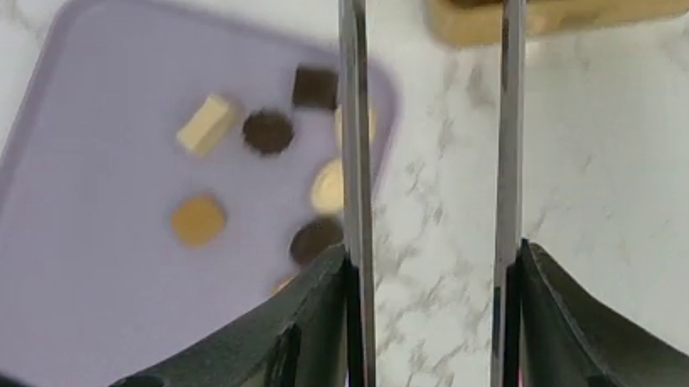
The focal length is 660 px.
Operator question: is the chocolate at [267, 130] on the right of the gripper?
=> No
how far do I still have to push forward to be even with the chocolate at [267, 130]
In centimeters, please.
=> 19.0 cm
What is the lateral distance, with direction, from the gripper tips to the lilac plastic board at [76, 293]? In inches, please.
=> Left: 8.4 in
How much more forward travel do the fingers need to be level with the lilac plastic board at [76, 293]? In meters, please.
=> 0.117 m
